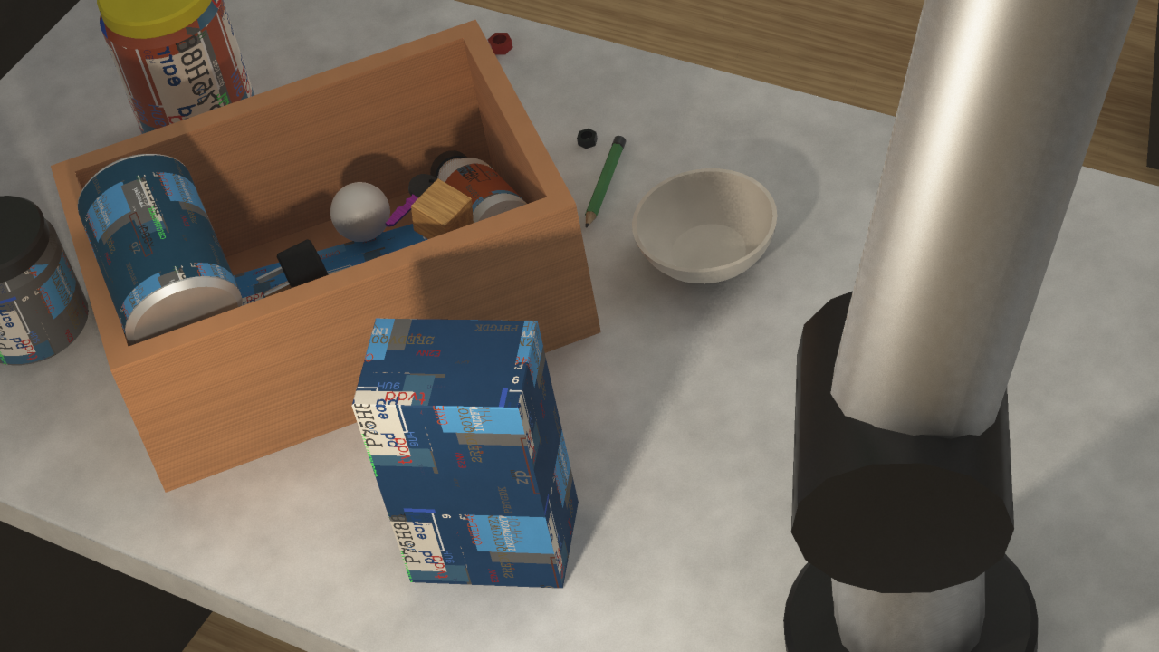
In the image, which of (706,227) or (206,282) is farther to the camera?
(706,227)

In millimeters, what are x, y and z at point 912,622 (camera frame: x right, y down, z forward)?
(175, 156, 1156)

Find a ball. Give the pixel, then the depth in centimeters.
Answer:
(359, 212), 144.6 centimeters

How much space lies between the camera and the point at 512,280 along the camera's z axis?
4.537 ft

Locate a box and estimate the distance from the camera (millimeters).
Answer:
(468, 450), 1221 millimeters

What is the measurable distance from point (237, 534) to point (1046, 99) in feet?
2.210

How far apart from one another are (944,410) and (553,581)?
354 millimetres

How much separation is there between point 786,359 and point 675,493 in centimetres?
12.5

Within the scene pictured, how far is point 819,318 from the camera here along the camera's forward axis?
1122 millimetres

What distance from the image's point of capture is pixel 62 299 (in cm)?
147.4

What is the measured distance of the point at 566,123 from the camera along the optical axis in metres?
1.586

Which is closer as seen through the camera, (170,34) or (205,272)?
(205,272)

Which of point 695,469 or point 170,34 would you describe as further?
point 170,34

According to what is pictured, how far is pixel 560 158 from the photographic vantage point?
156.2 cm

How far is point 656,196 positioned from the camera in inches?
58.29

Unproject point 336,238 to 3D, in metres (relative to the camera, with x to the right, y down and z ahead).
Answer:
(-0.170, -0.061, 1.534)

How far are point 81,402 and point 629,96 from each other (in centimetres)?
44.9

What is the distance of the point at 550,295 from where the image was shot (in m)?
1.404

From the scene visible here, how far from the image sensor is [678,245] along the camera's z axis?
148.2 centimetres
